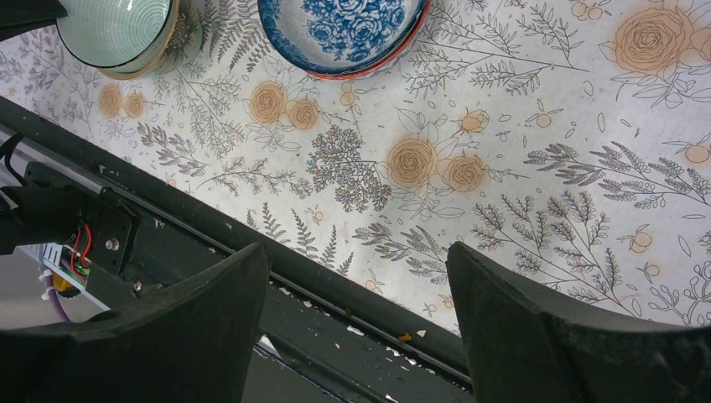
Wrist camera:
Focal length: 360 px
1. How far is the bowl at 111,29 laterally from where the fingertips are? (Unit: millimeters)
left 234 mm
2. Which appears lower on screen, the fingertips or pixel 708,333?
pixel 708,333
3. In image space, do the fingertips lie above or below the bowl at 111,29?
below
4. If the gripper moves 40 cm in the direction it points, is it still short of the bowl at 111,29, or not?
nope
